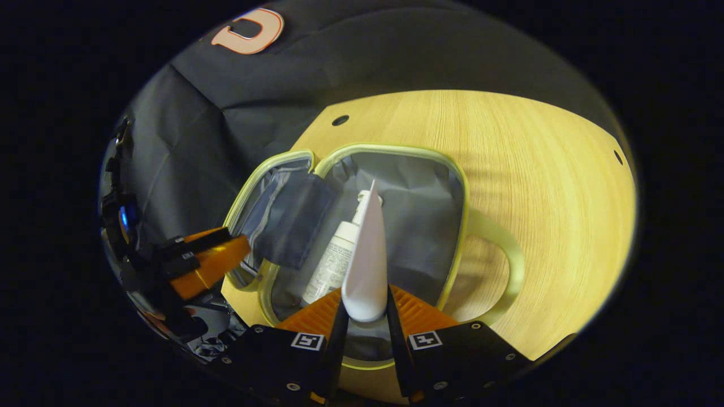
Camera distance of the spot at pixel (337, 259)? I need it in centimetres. The depth is 20.4 cm.
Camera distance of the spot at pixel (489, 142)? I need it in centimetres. The depth is 23.6 cm.
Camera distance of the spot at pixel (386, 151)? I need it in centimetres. The depth is 22.9 cm.
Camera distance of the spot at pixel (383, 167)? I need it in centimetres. The depth is 25.7 cm.
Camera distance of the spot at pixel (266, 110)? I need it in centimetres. The depth is 50.2 cm.
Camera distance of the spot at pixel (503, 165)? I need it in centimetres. The depth is 21.2 cm.
